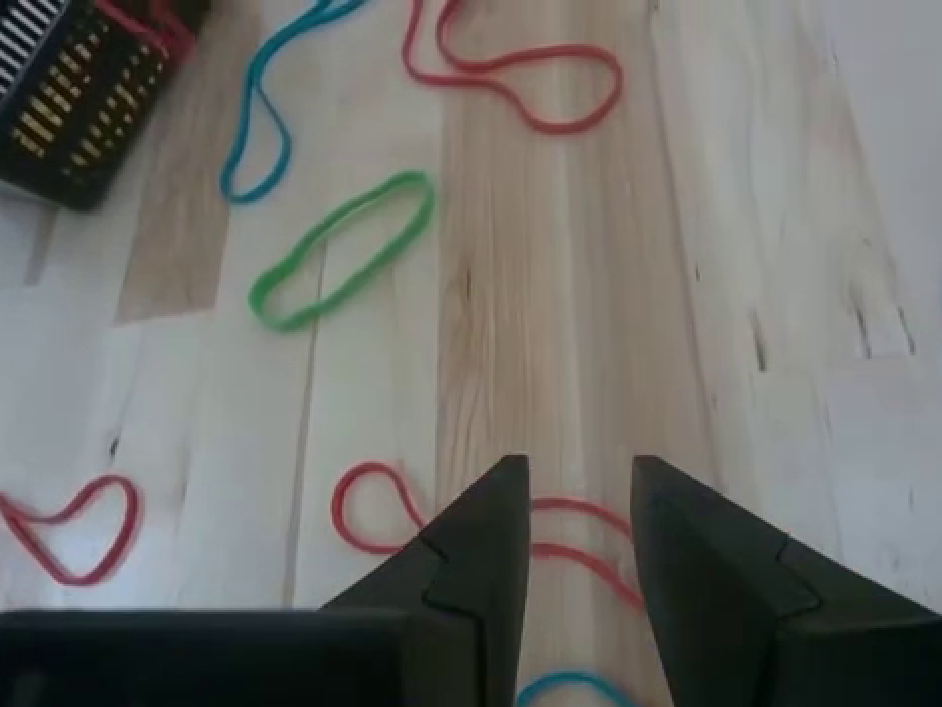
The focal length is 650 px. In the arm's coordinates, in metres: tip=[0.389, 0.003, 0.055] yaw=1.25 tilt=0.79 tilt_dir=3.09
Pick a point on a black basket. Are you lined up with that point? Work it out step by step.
Black basket: pixel (19, 83)
Going straight down, the gripper lands at: (629, 536)
Gap right in the image ≈ -0.197 m
Gap up in the image ≈ 0.152 m
Image right, in the arm's axes = (cos(yaw), sin(yaw)) = (cos(1.25), sin(1.25)) = (0.315, 0.949)
Image up, in the arm's axes = (-sin(yaw), cos(yaw)) = (-0.949, 0.315)
Move = gap right · image right + gap up · image up = -0.197 · (0.315, 0.949) + 0.152 · (-0.949, 0.315) = (-0.206, -0.139) m
New position = tip + move = (0.389, 0.003) + (-0.206, -0.139) = (0.183, -0.136) m
Distance to move = √((-0.206)² + (-0.139)²) = 0.249 m
Lined up (within 0.02 m)? 0.249 ≥ 0.02, so no
